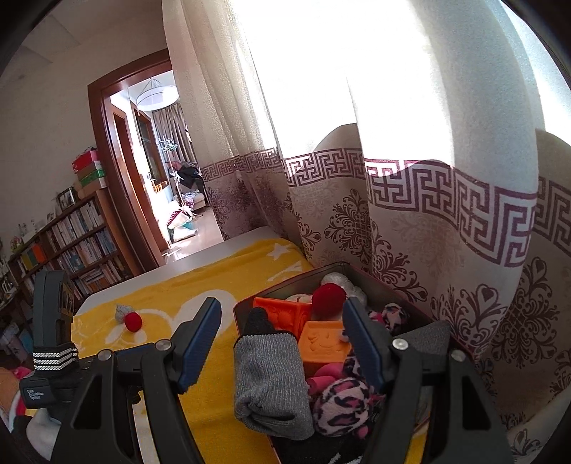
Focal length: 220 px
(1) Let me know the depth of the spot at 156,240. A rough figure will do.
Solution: 264 centimetres
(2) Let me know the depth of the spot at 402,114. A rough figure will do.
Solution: 14 centimetres
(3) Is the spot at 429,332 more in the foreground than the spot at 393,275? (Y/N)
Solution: Y
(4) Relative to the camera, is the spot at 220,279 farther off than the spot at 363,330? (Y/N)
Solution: Y
